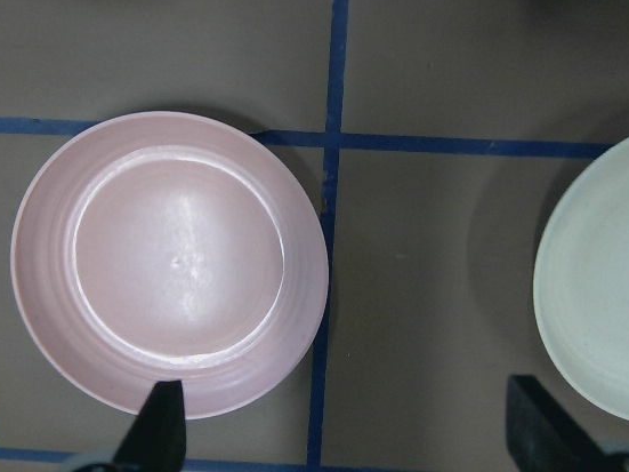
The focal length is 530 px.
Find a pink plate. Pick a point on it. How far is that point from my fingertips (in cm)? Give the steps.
Where the fingertips would meet: at (342, 389), depth: about 16.0 cm
Pink plate: at (169, 261), depth: about 35.7 cm
Forward = object depth - fingertip depth = 35.7 - 16.0 = 19.7 cm
Right of the fingertips: about -10.1 cm
Down from the fingertips: about -1.6 cm
Straight-line distance = sqrt(forward^2 + right^2 + down^2) = sqrt(19.7^2 + (-10.1)^2 + (-1.6)^2) = 22.2 cm
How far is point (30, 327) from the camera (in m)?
0.343
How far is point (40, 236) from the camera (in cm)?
34.6
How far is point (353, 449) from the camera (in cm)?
38.3
